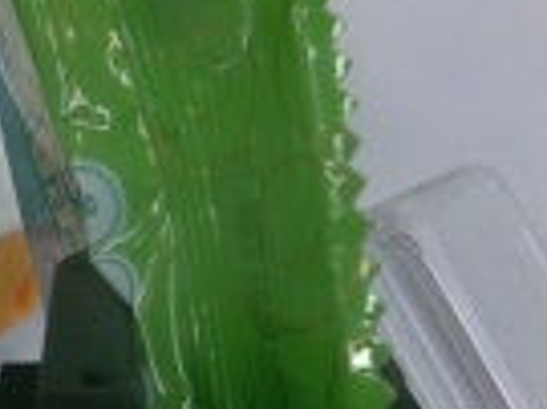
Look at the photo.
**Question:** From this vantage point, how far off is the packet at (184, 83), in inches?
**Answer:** About 3.4in from the camera.

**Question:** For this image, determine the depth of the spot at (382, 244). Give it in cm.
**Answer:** It's 37.2cm away.

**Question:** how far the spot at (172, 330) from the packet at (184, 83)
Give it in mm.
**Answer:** That's roughly 24mm.

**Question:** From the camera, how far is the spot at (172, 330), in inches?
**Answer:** Maybe 3.4in.

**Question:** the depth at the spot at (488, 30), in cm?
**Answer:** Somewhere near 40.8cm.

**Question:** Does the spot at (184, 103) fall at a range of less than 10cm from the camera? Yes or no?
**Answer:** yes

